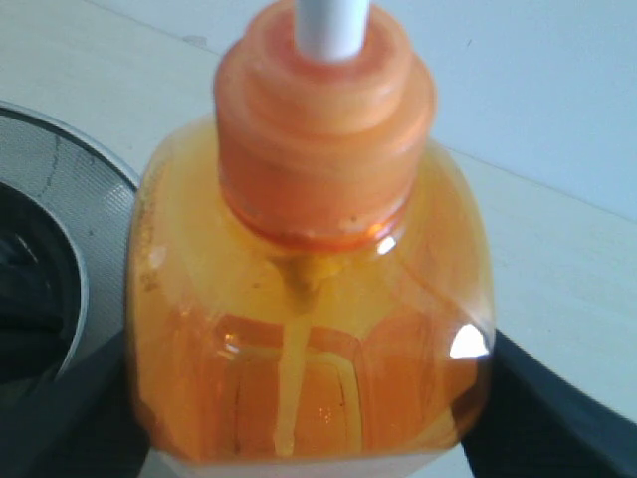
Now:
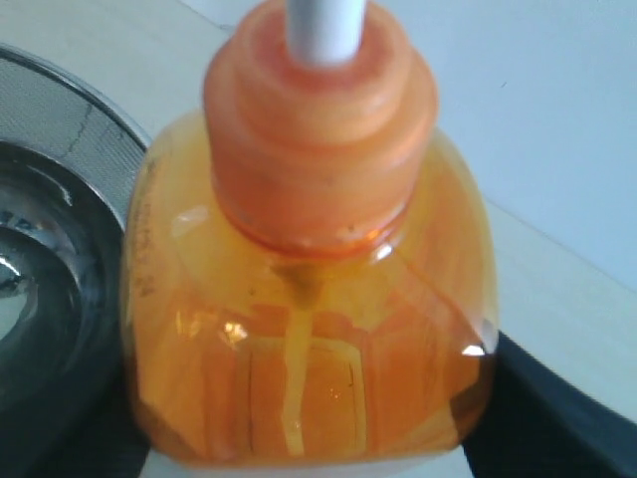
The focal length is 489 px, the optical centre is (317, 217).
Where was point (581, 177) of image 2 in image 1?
[562, 136]
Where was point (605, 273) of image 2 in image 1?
[606, 225]
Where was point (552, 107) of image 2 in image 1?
[519, 72]
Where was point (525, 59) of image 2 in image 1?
[482, 30]
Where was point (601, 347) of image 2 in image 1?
[611, 299]
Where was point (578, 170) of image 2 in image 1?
[558, 129]
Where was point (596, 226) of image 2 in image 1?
[588, 181]
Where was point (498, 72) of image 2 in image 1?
[459, 48]
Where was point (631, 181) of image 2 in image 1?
[612, 131]
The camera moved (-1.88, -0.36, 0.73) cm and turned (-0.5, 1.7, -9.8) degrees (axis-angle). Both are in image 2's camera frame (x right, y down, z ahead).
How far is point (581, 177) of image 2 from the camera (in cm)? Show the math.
Match in image 1: (562, 136)
Lens distortion: small
Corrected for the turn = (562, 136) rotated by (0.5, -1.7, 9.8) degrees = (555, 174)
Disparity in x = 555 - 581 = -26 px
Pixels from centre = 555 - 317 = 238 px
Depth = (focal length * move right - pixels from centre * move ahead) / disparity = (489 * (-1.88) - 238 * 0.73) / (-26) = (-919.32 - 173.74) / (-26) = -1093.06 / (-26) = 42.0 cm
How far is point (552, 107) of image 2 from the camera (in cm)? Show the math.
Match in image 1: (519, 72)
Lens distortion: small
Corrected for the turn = (519, 72) rotated by (0.5, -1.7, 9.8) degrees = (524, 104)
Disparity in x = 524 - 552 = -28 px
Pixels from centre = 524 - 317 = 207 px
Depth = (focal length * move right - pixels from centre * move ahead) / disparity = (489 * (-1.88) - 207 * 0.73) / (-28) = (-919.32 - 151.11) / (-28) = -1070.43 / (-28) = 38.2 cm
